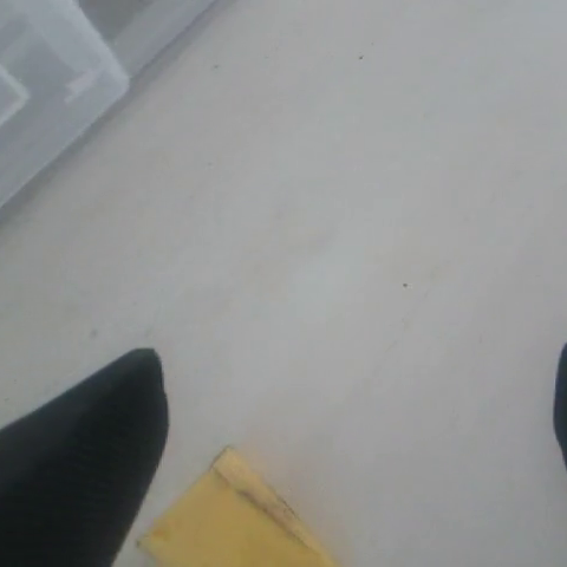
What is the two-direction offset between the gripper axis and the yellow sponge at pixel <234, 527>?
4.5 centimeters to the left and 8.4 centimeters down to line up with the yellow sponge at pixel <234, 527>.
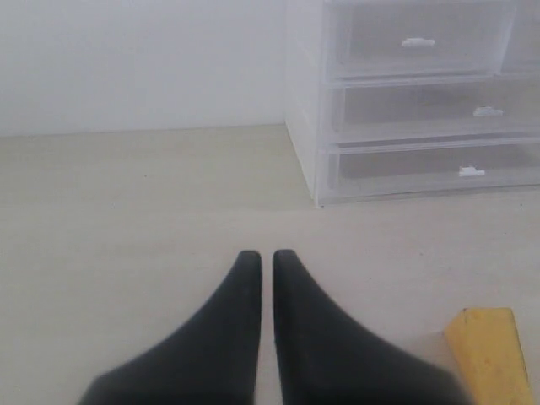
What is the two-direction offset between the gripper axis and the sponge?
14.6 centimeters to the right and 13.3 centimeters down to line up with the sponge.
